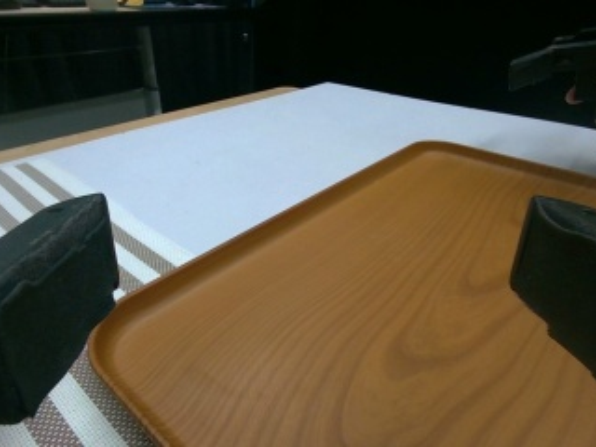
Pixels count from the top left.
**Can you tell if the tray at pixel 412,308 is closer to the camera than the surface at 237,136? Reply YES or NO.**
YES

**how far apart the surface at 252,177 and the tray at pixel 412,308
(Unit: cm) Leave out the unit.**
19.9

**From where this photo was taken, how far away is the surface at 537,328 in cm? Leave out the unit.**
20.7

**What's the z-distance of the surface at 459,418 from the camera in cm? Leave out the unit.**
16.2

**Is the surface at 213,406 at a shallower depth than the surface at 518,360? Reply YES or NO.**
YES

